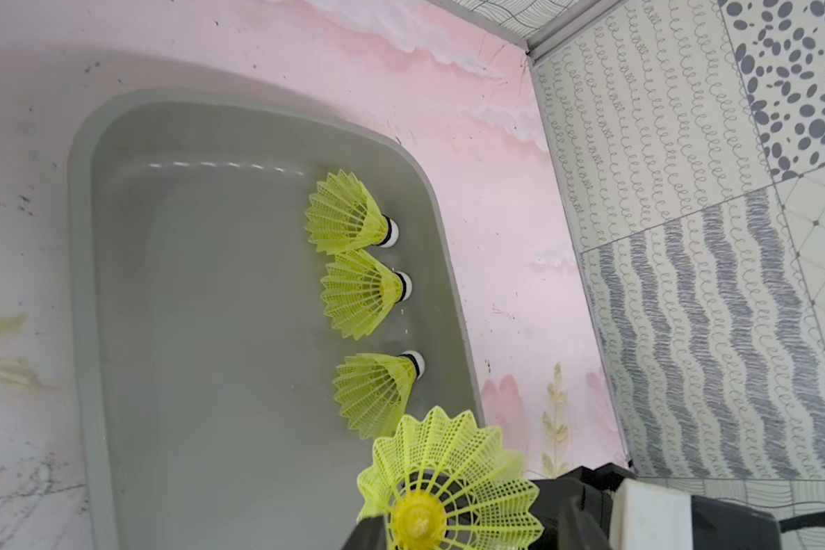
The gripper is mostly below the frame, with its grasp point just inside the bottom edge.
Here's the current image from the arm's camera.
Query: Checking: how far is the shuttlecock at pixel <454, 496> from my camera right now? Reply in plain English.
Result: Its depth is about 6.9 in.
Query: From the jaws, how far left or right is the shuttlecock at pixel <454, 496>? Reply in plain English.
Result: Should be 0.3 in left.
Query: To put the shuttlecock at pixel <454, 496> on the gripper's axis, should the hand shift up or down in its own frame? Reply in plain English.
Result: Shift down.
